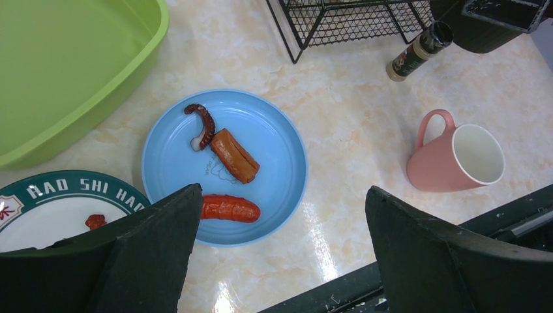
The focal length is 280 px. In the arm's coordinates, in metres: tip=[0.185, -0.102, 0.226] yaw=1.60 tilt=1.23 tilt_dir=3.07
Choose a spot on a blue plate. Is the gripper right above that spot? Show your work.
Blue plate: at (274, 137)
Where the gripper would land: (237, 229)
Offset right in the picture: about 0.044 m
Offset up in the picture: about 0.126 m
Picture right, in the arm's axes = (cos(yaw), sin(yaw)) = (cos(1.60), sin(1.60)) = (-0.029, 1.000)
Picture up, in the arm's axes = (-sin(yaw), cos(yaw)) = (-1.000, -0.029)
Move = offset right * picture right + offset up * picture up = 0.044 * (-0.029, 1.000) + 0.126 * (-1.000, -0.029) = (-0.127, 0.040) m
New position = tip + move = (0.185, -0.102) + (-0.127, 0.040) = (0.058, -0.062) m
Length of the move = sqrt((-0.127)^2 + 0.040^2) = 0.133 m
Lined up (within 0.02 m)? 0.133 >= 0.02, so no
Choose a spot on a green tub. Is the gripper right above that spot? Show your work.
Green tub: at (66, 65)
Where the gripper would land: (237, 229)
Offset right in the picture: about -0.225 m
Offset up in the picture: about 0.195 m
Picture right, in the arm's axes = (cos(yaw), sin(yaw)) = (cos(1.60), sin(1.60)) = (-0.029, 1.000)
Picture up, in the arm's axes = (-sin(yaw), cos(yaw)) = (-1.000, -0.029)
Move = offset right * picture right + offset up * picture up = -0.225 * (-0.029, 1.000) + 0.195 * (-1.000, -0.029) = (-0.188, -0.231) m
New position = tip + move = (0.185, -0.102) + (-0.188, -0.231) = (-0.003, -0.333) m
Length of the move = sqrt((-0.188)^2 + (-0.231)^2) = 0.298 m
Lined up (within 0.02 m)? 0.298 >= 0.02, so no
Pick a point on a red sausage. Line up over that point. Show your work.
Red sausage: at (230, 208)
Where the gripper would land: (237, 229)
Offset right in the picture: about -0.011 m
Offset up in the picture: about 0.021 m
Picture right, in the arm's axes = (cos(yaw), sin(yaw)) = (cos(1.60), sin(1.60)) = (-0.029, 1.000)
Picture up, in the arm's axes = (-sin(yaw), cos(yaw)) = (-1.000, -0.029)
Move = offset right * picture right + offset up * picture up = -0.011 * (-0.029, 1.000) + 0.021 * (-1.000, -0.029) = (-0.021, -0.012) m
New position = tip + move = (0.185, -0.102) + (-0.021, -0.012) = (0.164, -0.114) m
Length of the move = sqrt((-0.021)^2 + (-0.012)^2) = 0.024 m
Lined up already (within 0.02 m)? 0.024 >= 0.02, so no
